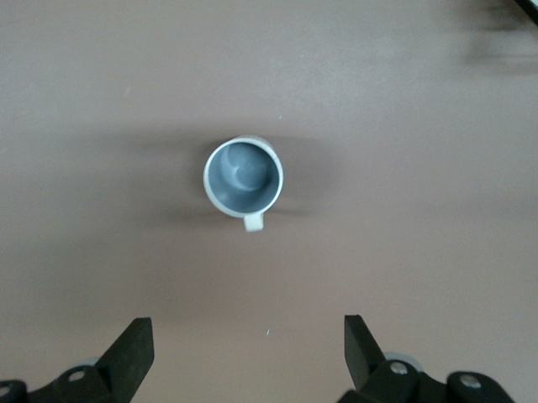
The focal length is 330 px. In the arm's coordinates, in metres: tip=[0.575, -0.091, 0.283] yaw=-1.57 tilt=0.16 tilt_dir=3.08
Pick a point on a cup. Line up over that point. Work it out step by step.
Cup: pixel (244, 174)
Where the gripper would land: (261, 208)
Offset right in the image ≈ -0.025 m
Offset up in the image ≈ 0.022 m
Image right, in the arm's axes = (cos(yaw), sin(yaw)) = (cos(-1.57), sin(-1.57)) = (0.001, -1.000)
Image up, in the arm's axes = (-sin(yaw), cos(yaw)) = (1.000, 0.001)
Move = offset right × image right + offset up × image up = -0.025 × (0.001, -1.000) + 0.022 × (1.000, 0.001) = (0.022, 0.025) m
New position = tip + move = (0.575, -0.091) + (0.022, 0.025) = (0.597, -0.066) m
Length of the move = √(0.022² + 0.025²) = 0.033 m
Lined up before moving (within 0.02 m)? 0.033 ≥ 0.02, so no
